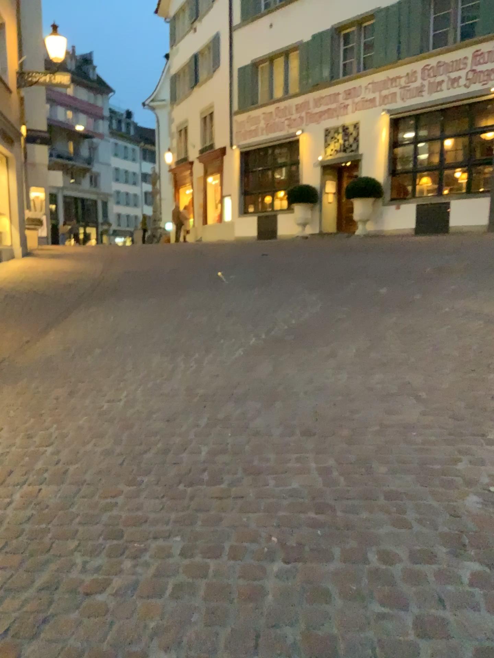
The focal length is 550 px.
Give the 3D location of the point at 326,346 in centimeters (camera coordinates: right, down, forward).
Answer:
(70, 22, 478)

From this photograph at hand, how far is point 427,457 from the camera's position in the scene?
2.76 meters

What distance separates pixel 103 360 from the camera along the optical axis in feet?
15.5

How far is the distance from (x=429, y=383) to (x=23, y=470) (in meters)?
2.63

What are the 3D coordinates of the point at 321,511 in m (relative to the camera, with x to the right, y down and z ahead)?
(0.32, 0.80, 2.31)

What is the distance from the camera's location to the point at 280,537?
2.14 metres

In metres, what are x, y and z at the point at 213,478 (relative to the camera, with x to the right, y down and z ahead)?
(-0.16, 0.76, 2.66)

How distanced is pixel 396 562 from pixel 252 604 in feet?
1.78

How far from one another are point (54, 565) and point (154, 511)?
471 mm

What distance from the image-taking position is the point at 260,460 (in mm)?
2818

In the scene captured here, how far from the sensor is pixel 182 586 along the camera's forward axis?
188 cm

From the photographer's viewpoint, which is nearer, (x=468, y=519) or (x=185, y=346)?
(x=468, y=519)

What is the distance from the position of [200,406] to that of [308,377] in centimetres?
88

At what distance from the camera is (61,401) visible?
384 cm

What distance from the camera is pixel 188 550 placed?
6.84 feet

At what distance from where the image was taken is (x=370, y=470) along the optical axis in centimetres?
265

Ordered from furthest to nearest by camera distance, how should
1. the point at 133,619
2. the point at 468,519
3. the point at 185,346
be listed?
the point at 185,346 → the point at 468,519 → the point at 133,619

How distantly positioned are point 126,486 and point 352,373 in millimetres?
2059

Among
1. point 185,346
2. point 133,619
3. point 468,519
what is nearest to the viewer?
point 133,619

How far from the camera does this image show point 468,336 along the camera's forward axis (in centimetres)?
485

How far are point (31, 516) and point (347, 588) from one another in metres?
1.39
